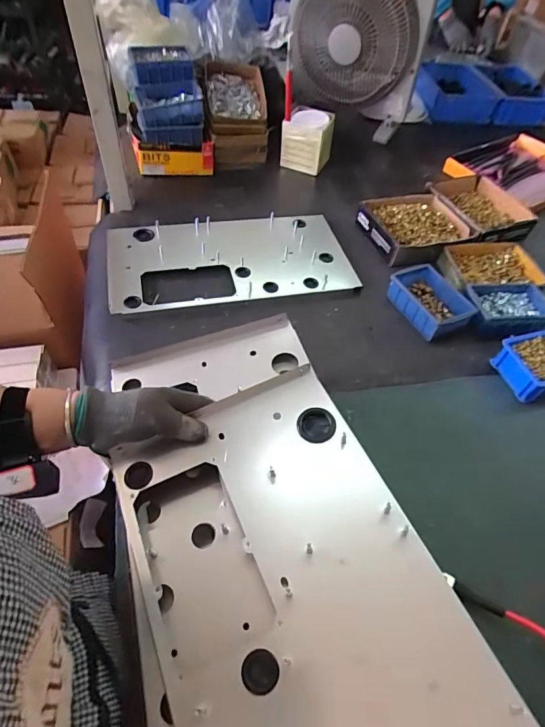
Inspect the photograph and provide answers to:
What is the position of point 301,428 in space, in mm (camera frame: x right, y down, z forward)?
(31, 71, 468)

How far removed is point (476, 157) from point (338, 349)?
901 millimetres

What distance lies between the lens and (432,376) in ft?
2.369

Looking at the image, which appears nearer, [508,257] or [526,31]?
[508,257]

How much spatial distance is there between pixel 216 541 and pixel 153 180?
34.18 inches

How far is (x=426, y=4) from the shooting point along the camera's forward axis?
1.306 m

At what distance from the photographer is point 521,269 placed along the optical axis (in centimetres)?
90.9

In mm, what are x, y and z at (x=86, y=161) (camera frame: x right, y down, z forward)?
(-661, -720, 1517)

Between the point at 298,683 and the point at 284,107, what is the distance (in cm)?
132.2

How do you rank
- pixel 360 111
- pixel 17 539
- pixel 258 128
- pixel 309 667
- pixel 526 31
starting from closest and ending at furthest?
pixel 17 539 → pixel 309 667 → pixel 258 128 → pixel 360 111 → pixel 526 31

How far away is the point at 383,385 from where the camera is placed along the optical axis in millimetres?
702

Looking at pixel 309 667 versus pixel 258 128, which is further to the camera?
pixel 258 128

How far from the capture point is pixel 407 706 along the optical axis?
0.327 metres

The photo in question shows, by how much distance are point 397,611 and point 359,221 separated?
0.790 metres

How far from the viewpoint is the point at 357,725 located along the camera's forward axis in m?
0.323

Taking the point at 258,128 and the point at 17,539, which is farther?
the point at 258,128

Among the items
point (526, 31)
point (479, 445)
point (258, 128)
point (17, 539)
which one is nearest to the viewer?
point (17, 539)

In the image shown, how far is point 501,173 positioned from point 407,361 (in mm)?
811

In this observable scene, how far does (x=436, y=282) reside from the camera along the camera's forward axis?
2.665 feet

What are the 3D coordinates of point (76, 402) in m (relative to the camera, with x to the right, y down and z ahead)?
(-0.200, 0.040, 0.436)

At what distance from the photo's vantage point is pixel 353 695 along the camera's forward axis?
1.097ft

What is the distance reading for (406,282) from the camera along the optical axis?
2.752 feet

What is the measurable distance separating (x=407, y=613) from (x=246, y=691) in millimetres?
145
